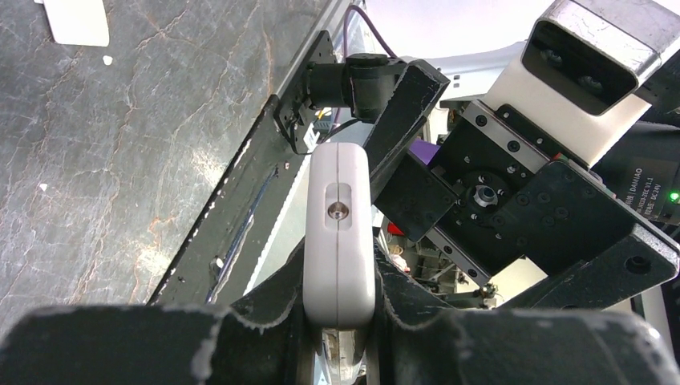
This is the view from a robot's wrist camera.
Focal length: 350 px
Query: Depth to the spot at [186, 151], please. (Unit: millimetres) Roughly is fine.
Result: 320 mm.
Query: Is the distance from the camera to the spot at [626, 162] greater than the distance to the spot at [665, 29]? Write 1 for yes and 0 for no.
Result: 1
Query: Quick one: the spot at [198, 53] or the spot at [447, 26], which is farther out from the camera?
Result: The spot at [447, 26].
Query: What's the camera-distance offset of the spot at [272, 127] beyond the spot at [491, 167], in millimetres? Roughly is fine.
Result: 260 mm.
